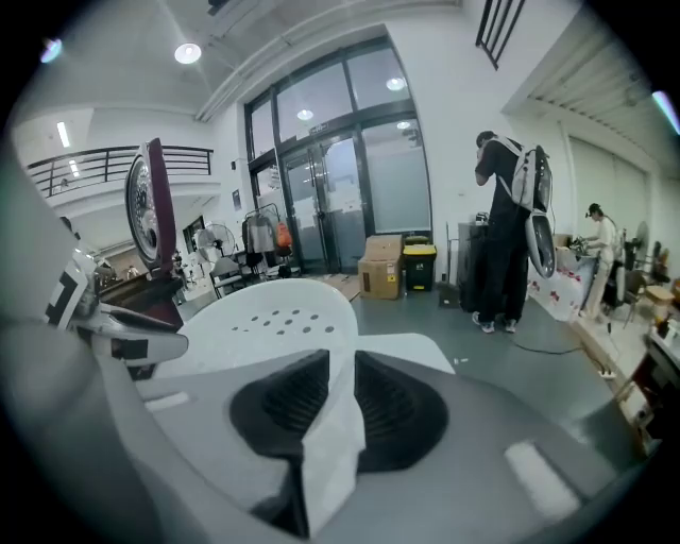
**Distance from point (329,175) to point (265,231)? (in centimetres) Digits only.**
166

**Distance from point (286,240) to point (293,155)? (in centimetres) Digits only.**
163

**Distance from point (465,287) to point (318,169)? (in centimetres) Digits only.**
280

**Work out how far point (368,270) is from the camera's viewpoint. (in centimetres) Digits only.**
188

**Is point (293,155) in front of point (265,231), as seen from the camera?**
Yes

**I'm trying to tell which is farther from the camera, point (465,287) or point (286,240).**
point (286,240)

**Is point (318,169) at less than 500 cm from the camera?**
Yes

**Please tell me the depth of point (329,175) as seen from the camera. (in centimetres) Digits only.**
247

